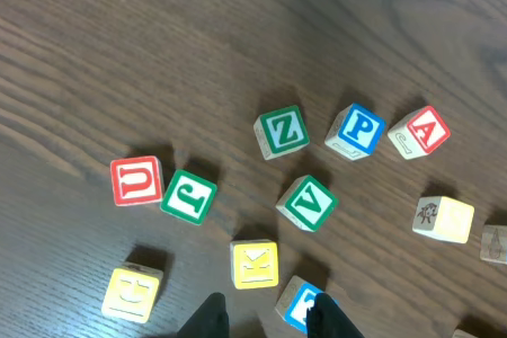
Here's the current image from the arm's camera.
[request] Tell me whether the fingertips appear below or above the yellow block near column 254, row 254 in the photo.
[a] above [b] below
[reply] b
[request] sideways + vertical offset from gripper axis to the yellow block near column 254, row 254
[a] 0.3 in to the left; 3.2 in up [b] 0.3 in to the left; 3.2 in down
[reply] b
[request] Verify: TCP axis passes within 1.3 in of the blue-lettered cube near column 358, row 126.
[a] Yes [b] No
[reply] b
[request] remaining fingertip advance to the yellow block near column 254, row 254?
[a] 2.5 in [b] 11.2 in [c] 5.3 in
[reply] c
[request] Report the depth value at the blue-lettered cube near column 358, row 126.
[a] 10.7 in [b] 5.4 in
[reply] a
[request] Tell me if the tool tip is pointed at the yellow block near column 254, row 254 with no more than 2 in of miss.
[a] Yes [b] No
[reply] b
